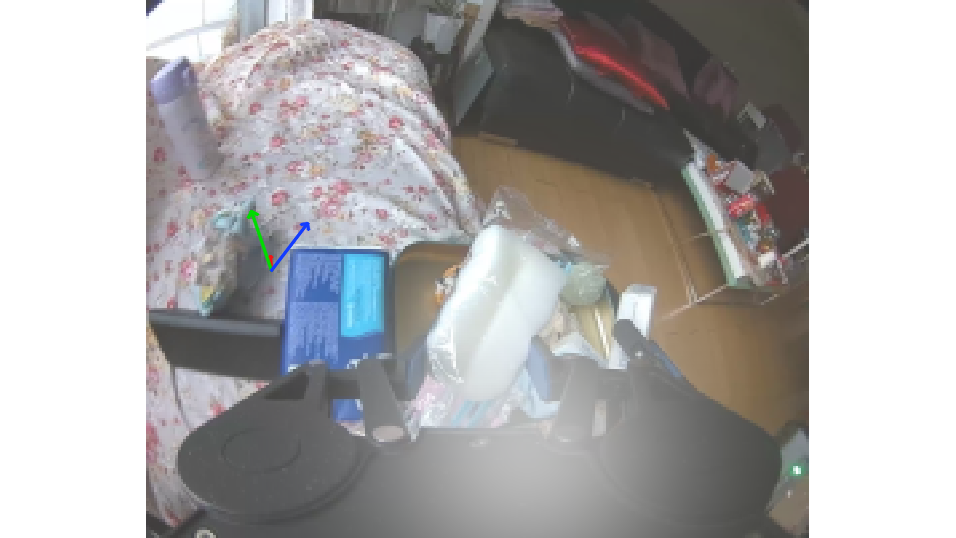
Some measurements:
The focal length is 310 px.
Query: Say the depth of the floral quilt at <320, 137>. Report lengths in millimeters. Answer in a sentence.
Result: The camera sees the floral quilt at <320, 137> at a depth of 376 mm.
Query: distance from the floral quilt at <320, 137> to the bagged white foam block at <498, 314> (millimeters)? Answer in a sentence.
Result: The real-world distance between the floral quilt at <320, 137> and the bagged white foam block at <498, 314> is approximately 405 mm.
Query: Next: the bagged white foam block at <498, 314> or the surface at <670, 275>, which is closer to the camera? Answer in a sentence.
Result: Of the bagged white foam block at <498, 314> and the surface at <670, 275>, the shallower in depth is the bagged white foam block at <498, 314>.
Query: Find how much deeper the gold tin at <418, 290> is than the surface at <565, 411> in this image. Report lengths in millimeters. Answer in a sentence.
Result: Measured from the camera, the gold tin at <418, 290> sits behind the surface at <565, 411> by 261 mm.
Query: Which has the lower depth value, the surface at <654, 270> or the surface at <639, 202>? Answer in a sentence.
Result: Of the surface at <654, 270> and the surface at <639, 202>, the shallower in depth is the surface at <654, 270>.
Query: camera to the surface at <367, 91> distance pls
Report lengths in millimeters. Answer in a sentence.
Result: In this image, the depth of the surface at <367, 91> is roughly 412 mm.
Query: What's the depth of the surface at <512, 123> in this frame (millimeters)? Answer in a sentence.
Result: The estimated depth of the surface at <512, 123> from the camera is 990 mm.
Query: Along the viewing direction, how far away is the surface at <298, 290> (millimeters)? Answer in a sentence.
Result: The surface at <298, 290> appears at a camera distance of 231 mm.
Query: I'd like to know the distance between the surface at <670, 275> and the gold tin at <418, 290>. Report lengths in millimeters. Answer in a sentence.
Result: A straight line from the surface at <670, 275> to the gold tin at <418, 290> would be 1178 mm long.
